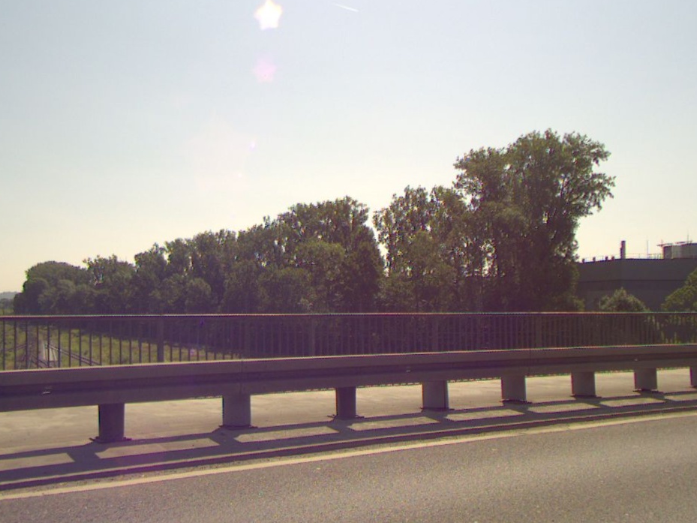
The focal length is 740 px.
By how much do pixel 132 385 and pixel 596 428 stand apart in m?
4.71

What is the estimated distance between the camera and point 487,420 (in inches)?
318

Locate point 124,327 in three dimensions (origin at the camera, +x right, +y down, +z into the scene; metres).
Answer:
(-2.88, 0.81, 9.16)

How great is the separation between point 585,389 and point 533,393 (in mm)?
1045

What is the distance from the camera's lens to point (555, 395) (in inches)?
385

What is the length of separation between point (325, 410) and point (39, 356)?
5514 millimetres

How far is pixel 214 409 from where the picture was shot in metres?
7.69

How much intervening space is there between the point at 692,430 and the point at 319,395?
3.92 meters

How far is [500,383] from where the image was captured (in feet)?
31.4

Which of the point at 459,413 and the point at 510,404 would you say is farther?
the point at 510,404

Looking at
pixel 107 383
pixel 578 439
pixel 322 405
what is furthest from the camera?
pixel 322 405

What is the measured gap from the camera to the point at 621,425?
27.8 feet

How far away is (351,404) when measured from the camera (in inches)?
322

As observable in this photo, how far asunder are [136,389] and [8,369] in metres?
3.74

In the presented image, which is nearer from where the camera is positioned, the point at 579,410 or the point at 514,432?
the point at 514,432

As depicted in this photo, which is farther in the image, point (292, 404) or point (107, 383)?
point (292, 404)

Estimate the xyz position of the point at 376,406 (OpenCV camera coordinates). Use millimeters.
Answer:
(274, 1510, 8155)

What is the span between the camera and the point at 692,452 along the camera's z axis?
23.5 ft

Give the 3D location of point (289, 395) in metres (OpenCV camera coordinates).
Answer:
(-0.73, 1.56, 8.92)

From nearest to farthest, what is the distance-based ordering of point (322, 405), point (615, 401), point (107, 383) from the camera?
point (107, 383) → point (322, 405) → point (615, 401)

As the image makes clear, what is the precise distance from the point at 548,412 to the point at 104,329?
5.31 metres

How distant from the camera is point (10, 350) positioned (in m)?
2.51

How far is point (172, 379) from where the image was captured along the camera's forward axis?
6348 mm
